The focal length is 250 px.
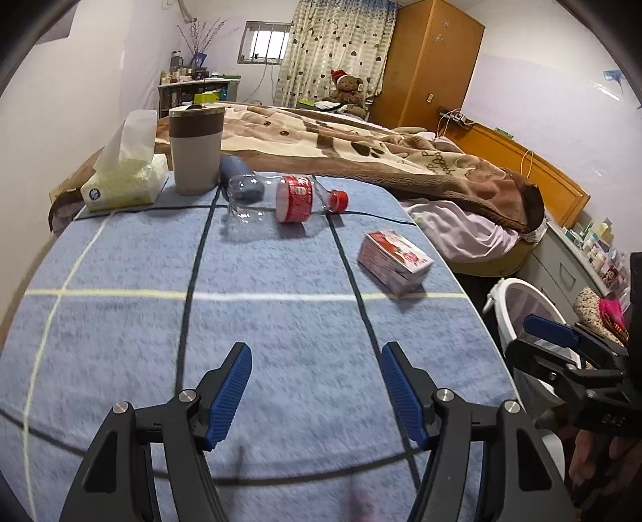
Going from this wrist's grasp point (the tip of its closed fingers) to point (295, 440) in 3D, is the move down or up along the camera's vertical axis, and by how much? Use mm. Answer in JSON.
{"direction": "down", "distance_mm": 71}

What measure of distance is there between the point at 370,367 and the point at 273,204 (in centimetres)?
25.3

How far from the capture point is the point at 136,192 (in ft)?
0.870

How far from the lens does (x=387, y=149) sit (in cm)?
93.3

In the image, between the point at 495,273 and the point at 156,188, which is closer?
the point at 156,188

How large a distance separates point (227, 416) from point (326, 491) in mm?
104

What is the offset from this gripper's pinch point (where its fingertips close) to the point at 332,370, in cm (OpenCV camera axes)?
(1.1, 3.4, 5.4)

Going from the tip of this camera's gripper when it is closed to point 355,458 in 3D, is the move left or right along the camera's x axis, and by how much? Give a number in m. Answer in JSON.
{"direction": "right", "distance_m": 0.026}

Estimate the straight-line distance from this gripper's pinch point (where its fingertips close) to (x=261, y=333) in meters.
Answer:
0.079

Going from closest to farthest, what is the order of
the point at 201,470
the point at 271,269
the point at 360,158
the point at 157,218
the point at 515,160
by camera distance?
the point at 201,470 → the point at 271,269 → the point at 157,218 → the point at 360,158 → the point at 515,160

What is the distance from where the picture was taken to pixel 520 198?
70.1 cm

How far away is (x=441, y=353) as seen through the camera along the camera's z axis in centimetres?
21.3

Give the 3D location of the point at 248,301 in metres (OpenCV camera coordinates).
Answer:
(-0.062, 0.017, 0.213)

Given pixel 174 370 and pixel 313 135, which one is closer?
pixel 174 370

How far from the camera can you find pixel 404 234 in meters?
0.346

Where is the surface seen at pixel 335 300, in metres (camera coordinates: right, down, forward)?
(0.016, 0.018, 0.235)

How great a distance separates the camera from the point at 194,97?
1576mm

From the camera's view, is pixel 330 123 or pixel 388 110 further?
pixel 388 110

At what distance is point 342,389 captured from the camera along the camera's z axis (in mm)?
174

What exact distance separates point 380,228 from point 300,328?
0.683 feet

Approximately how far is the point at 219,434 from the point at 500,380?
0.273 m

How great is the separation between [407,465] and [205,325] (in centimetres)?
19.5

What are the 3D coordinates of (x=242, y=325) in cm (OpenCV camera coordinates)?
(-6.3, 3.6, 19.5)

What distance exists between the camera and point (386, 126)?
1.893 meters

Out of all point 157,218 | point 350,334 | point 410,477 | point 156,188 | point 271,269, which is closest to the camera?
point 410,477

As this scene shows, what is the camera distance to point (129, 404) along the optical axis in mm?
60

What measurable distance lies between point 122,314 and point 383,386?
235 mm
